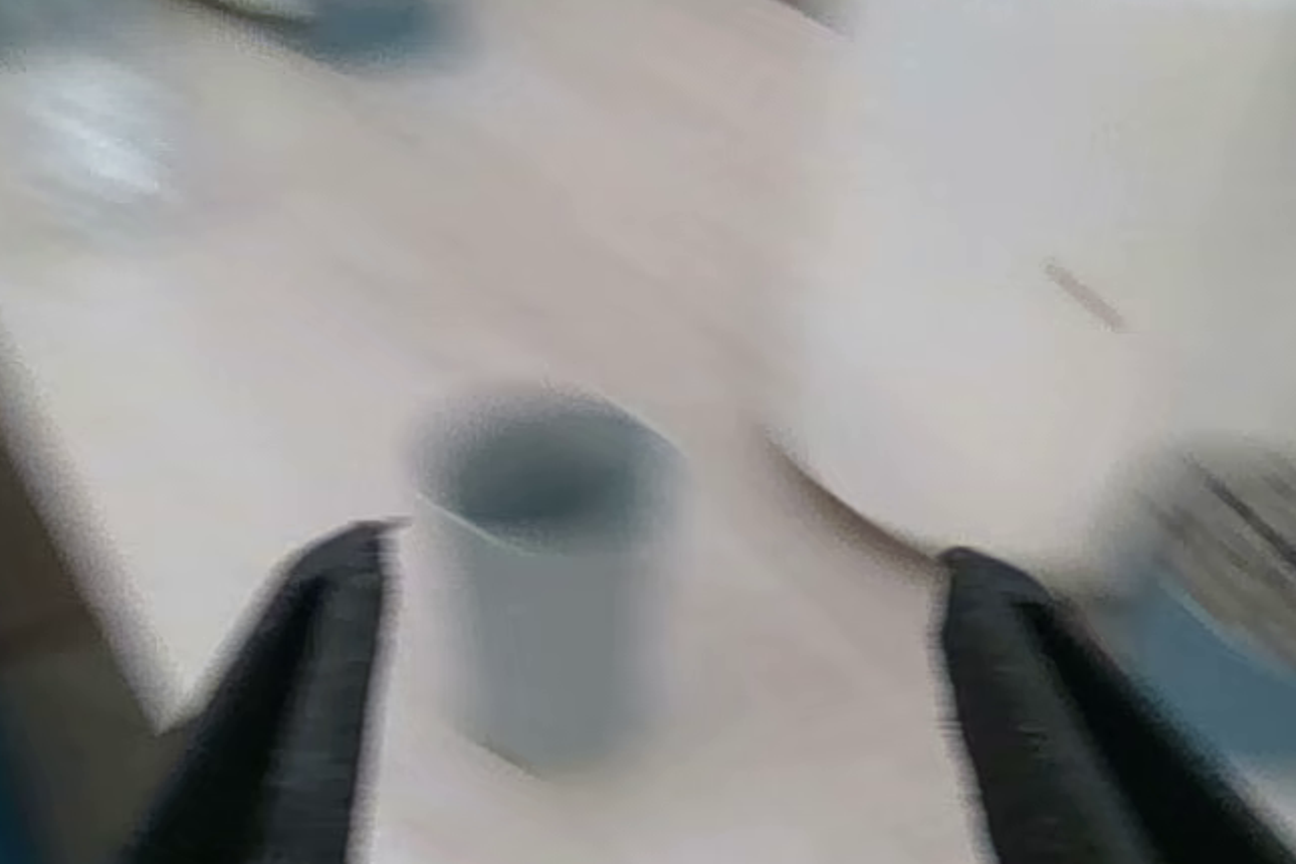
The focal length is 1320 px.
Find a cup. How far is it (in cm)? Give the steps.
Position in the image: (541, 575)
Endpoints: (450, 601), (654, 565)
Apparent span = √((654 - 450)² + (601 - 565)²) = 207 px
Actual span ≈ 6.7 cm
Depth = focal length · actual span / apparent span = 1320 · 6.7 / 207 = 42.7 cm
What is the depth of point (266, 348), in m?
0.687
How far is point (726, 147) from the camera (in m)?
0.844
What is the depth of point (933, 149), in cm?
44.6
